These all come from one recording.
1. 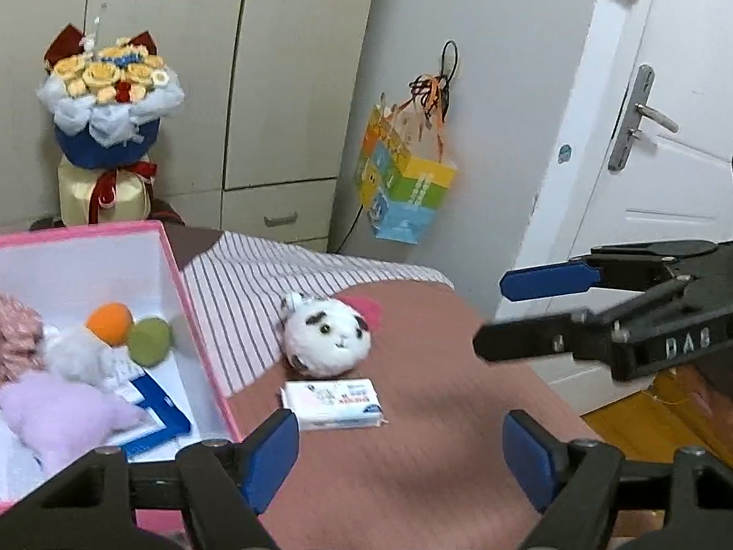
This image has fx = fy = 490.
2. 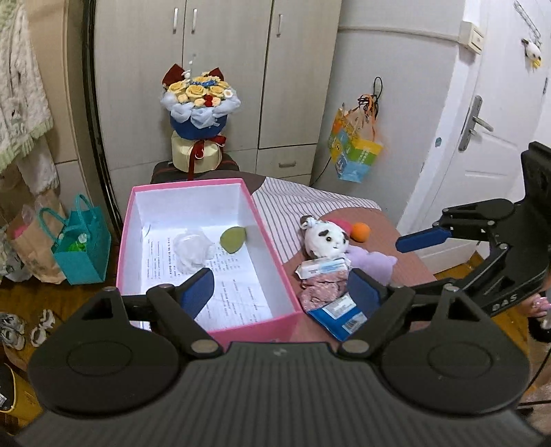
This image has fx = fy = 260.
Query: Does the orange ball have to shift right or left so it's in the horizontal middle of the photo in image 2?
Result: Left.
